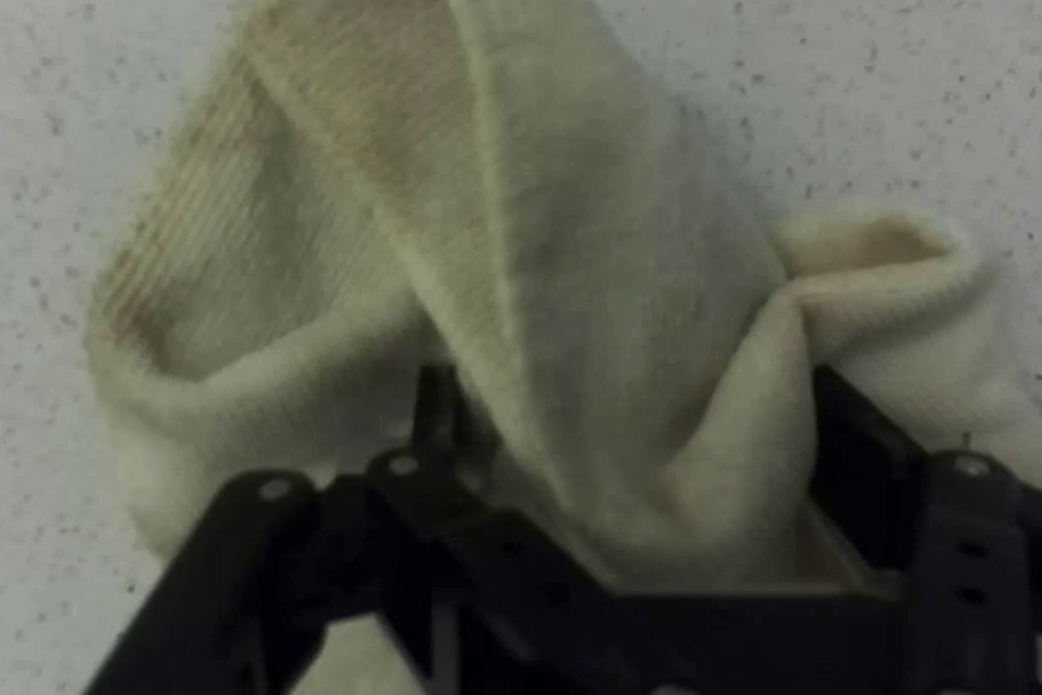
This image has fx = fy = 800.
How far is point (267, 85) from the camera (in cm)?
14.8
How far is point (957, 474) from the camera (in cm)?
11.6
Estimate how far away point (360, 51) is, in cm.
14.4
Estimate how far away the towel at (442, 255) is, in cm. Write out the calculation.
Physical size ≈ 16.8 cm
Edge pixels: (132, 233), (997, 296)
Size in pixels = sqrt((997 - 132)^2 + (296 - 233)^2) = 867 px
Depth = focal length * physical size / size in pixels = 800 * 16.8 / 867 = 15.5 cm
